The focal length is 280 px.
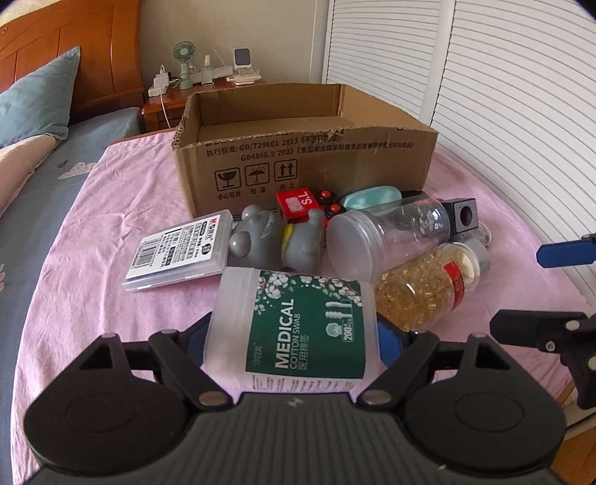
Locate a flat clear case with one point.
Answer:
(178, 250)

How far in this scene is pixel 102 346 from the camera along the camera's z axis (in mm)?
76

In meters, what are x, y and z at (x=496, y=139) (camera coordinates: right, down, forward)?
(0.431, -0.237, 0.440)

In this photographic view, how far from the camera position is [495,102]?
0.408m

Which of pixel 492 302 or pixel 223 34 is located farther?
pixel 223 34

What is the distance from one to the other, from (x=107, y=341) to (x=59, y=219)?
1.535ft

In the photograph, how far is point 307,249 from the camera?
0.568ft

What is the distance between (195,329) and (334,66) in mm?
1310

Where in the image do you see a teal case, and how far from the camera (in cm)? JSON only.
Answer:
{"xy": [368, 196], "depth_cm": 23.4}

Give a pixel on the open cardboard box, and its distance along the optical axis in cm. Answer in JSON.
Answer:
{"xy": [306, 164], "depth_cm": 22.4}

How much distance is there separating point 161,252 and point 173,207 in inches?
3.38

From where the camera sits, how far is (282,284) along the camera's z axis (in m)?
0.133

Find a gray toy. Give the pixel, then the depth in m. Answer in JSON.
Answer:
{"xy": [279, 238], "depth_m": 0.181}

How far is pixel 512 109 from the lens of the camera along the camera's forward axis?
37.4 centimetres

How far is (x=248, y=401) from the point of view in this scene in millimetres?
58

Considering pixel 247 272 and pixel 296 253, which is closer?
pixel 247 272

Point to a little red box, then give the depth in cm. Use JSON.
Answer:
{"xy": [298, 203], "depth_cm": 22.1}

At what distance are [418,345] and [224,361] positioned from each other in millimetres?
78

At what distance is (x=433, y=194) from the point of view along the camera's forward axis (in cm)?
29.9

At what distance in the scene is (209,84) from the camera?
0.934 m

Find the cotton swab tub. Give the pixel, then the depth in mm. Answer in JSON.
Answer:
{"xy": [294, 328], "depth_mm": 119}

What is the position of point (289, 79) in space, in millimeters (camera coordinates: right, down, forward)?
(-27, -843, 1183)
